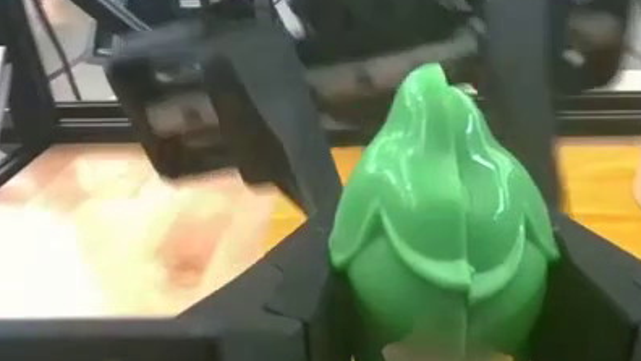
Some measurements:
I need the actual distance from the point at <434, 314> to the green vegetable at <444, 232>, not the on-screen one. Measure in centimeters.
1.2 centimeters.
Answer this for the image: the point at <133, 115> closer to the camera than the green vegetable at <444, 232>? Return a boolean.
False
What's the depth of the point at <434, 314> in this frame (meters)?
0.071 meters.
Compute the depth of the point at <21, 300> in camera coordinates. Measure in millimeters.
386 millimeters.
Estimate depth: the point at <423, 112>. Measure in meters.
0.073 meters.
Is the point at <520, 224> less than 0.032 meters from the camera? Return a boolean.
False
